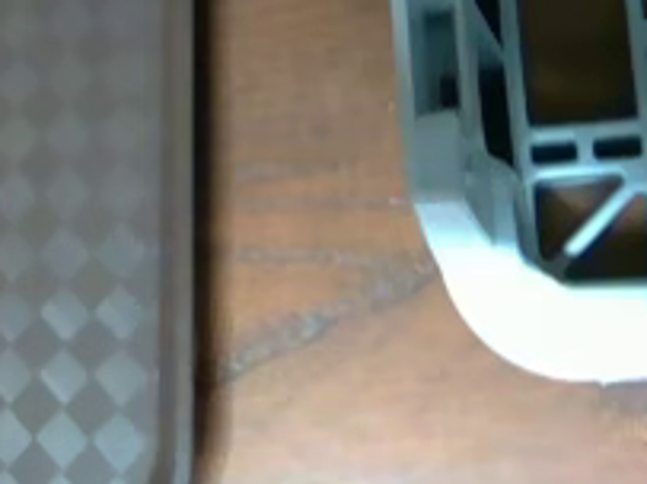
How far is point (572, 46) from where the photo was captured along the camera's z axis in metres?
0.264

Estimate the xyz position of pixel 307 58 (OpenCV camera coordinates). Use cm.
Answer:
(-0.5, -5.1, 28.6)

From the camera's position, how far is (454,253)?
0.213 m

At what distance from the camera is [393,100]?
28.1cm

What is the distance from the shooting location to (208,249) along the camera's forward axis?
0.945 feet

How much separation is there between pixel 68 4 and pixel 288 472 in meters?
0.150

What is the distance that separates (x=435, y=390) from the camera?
0.891 feet

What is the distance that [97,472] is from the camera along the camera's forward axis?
28.8cm

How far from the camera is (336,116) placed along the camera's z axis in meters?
0.283

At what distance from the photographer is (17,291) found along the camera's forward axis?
0.298 m

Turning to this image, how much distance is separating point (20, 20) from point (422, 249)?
14.0 centimetres

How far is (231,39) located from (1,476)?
0.142 metres

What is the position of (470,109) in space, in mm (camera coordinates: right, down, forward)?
(26, -25, 200)

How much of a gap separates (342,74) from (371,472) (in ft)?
0.341

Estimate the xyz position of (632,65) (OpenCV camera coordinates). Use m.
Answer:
(0.071, -0.042, 0.257)

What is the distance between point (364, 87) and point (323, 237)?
4.2cm

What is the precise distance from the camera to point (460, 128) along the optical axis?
0.601ft
